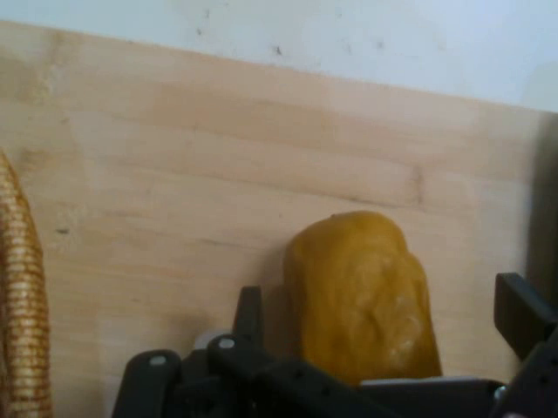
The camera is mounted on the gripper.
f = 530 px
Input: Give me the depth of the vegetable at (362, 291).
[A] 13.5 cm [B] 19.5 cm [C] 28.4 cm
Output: B
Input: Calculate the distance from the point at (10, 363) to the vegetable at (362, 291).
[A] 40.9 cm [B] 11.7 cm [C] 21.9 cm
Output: B
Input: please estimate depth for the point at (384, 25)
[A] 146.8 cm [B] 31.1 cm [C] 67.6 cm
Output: B
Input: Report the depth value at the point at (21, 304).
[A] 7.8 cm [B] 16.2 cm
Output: B
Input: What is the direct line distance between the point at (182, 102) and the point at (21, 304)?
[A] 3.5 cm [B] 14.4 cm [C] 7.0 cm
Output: B
